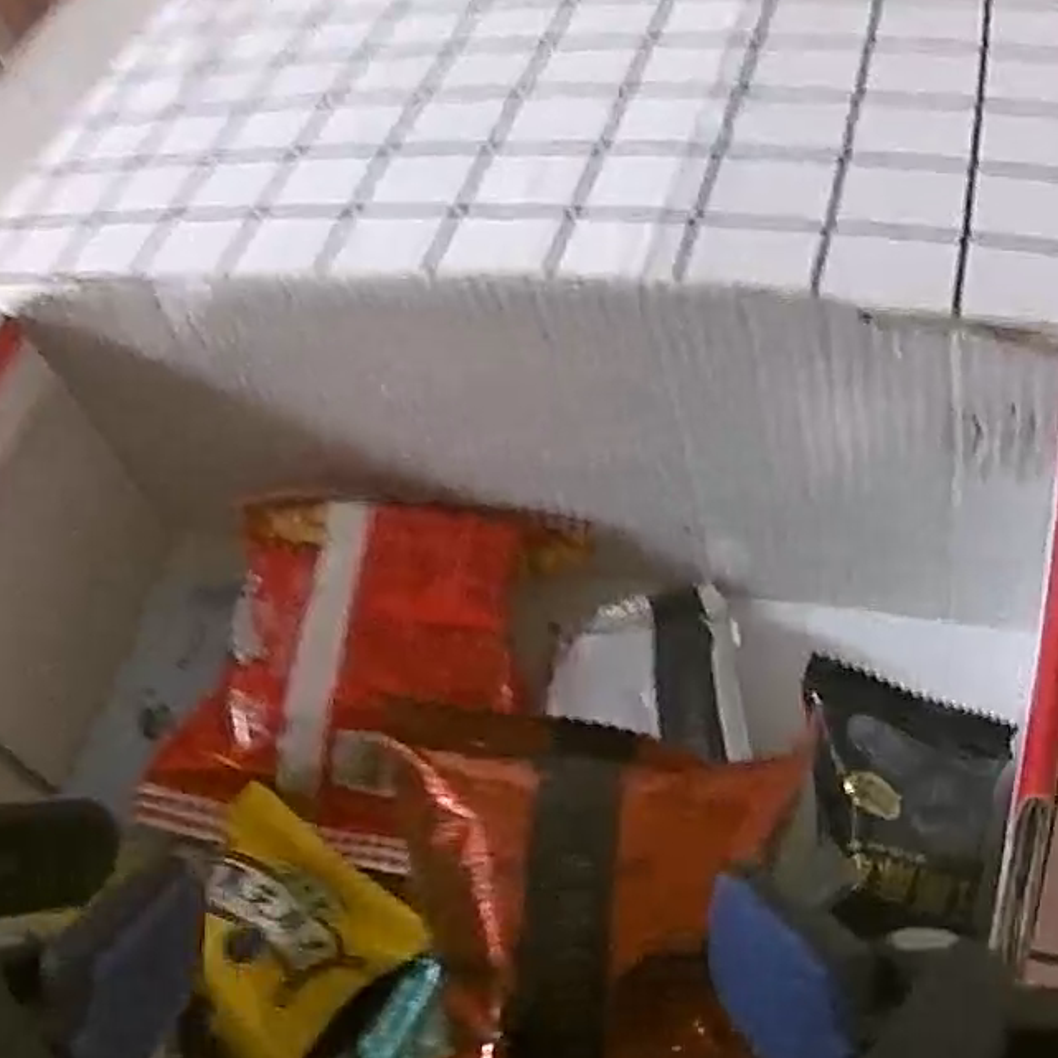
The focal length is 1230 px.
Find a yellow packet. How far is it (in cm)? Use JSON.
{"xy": [299, 930], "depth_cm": 26.9}
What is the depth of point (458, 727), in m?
0.226
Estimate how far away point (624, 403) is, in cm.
27.6
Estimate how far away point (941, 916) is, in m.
0.232
